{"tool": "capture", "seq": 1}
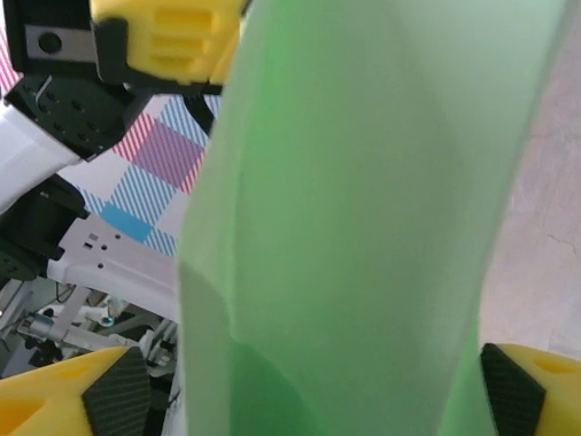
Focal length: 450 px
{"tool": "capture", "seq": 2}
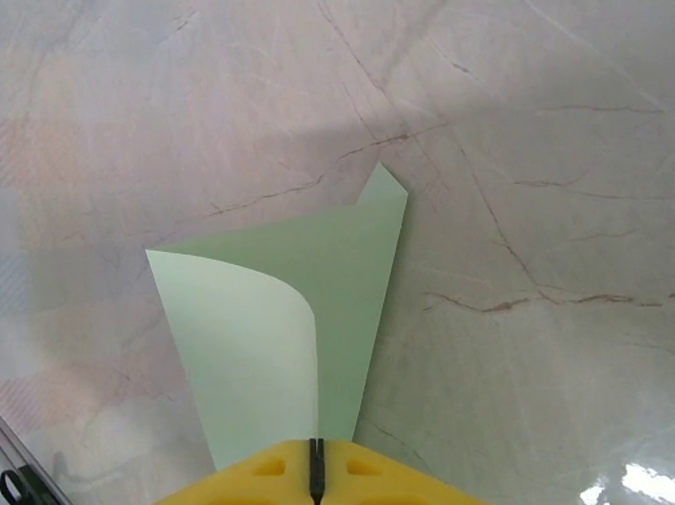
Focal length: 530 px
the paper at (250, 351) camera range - 5.4 in
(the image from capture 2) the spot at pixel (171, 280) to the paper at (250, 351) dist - 1.2 in
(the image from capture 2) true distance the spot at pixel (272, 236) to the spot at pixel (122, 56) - 7.2 in
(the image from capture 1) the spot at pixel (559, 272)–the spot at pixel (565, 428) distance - 13.5 in
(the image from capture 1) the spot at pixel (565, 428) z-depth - 2.5 in
